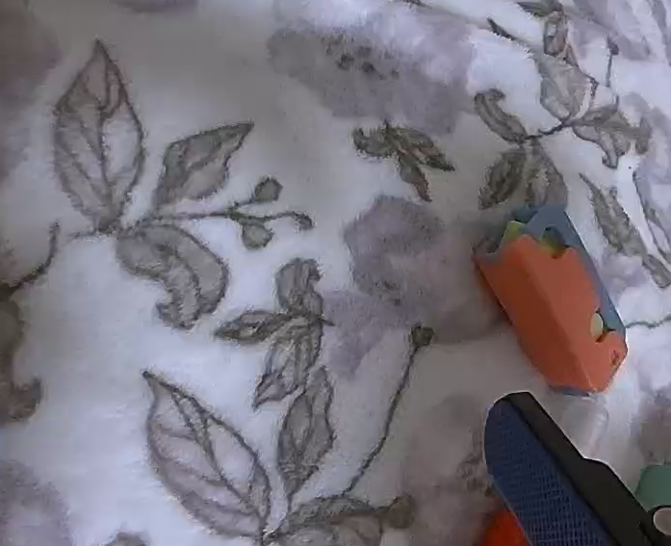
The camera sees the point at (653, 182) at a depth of 25 centimetres.
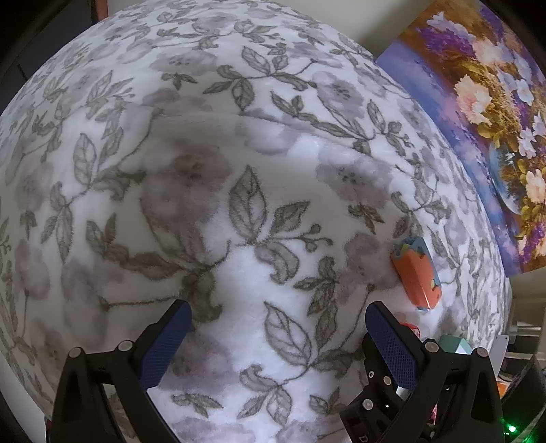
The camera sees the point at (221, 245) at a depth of 13 centimetres.
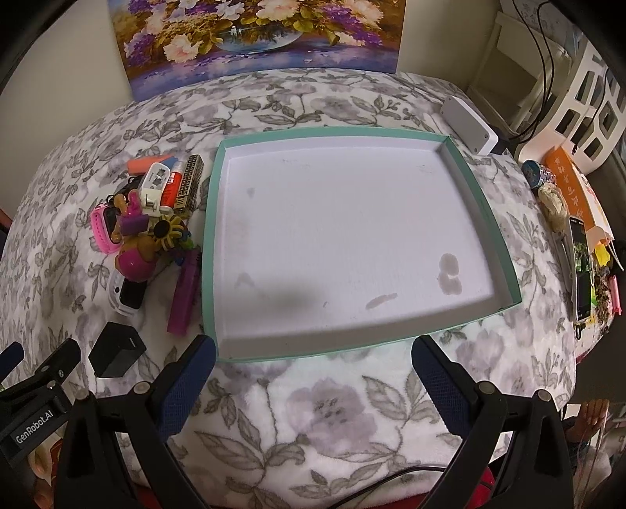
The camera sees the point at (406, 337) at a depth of 19 centimetres.
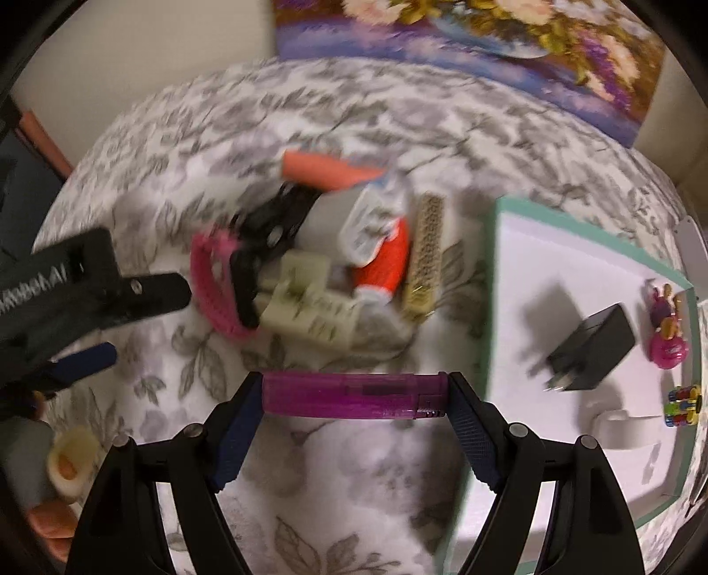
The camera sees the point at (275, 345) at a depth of 16 centimetres.
